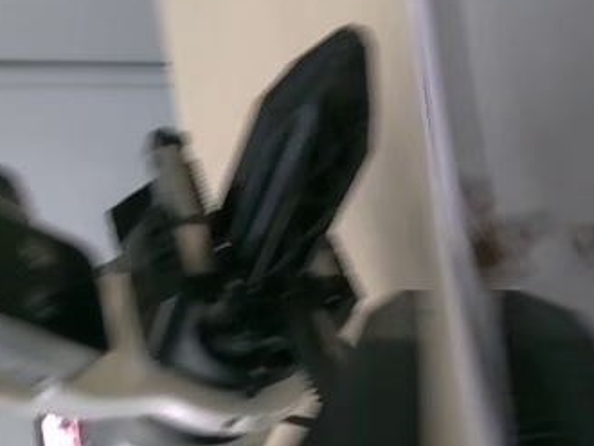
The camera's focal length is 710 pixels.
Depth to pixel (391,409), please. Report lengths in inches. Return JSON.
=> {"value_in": 2.6}
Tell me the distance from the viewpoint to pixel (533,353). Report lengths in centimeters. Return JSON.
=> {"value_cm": 7.6}
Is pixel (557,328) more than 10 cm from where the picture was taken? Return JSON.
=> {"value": false}
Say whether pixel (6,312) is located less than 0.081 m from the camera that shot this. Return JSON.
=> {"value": false}
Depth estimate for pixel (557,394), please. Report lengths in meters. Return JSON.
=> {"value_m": 0.071}
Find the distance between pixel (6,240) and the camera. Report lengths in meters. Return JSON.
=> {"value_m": 0.192}
